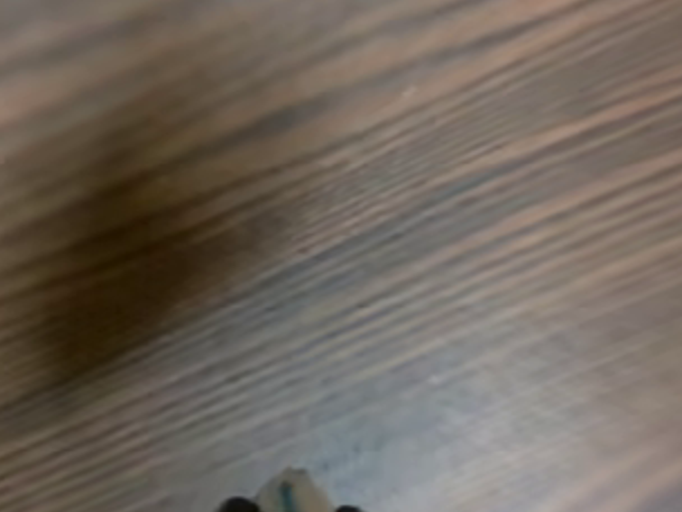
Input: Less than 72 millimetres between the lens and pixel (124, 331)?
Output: no
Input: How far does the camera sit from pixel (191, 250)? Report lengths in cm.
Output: ~17 centimetres
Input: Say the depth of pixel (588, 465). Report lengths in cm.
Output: ~20 centimetres
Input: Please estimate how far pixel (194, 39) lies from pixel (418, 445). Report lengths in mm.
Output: ~116 millimetres
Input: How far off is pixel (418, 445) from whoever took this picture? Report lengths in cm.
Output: ~19 centimetres
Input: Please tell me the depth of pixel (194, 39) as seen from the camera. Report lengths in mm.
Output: ~157 millimetres
